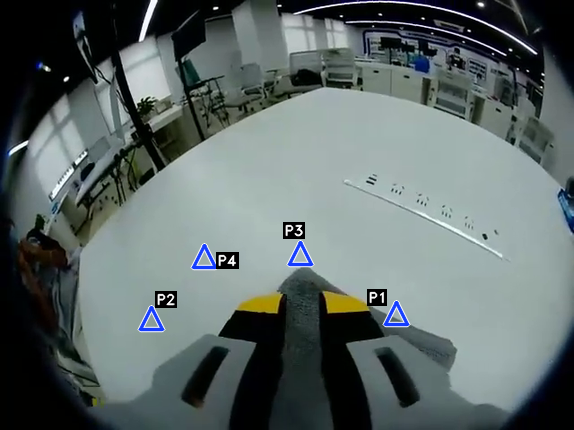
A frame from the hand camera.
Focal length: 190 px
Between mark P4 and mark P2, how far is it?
123 millimetres
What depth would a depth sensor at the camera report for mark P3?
210 millimetres
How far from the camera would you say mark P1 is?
144 millimetres
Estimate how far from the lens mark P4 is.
224 millimetres
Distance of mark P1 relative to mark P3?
124 millimetres
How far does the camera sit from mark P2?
163 millimetres
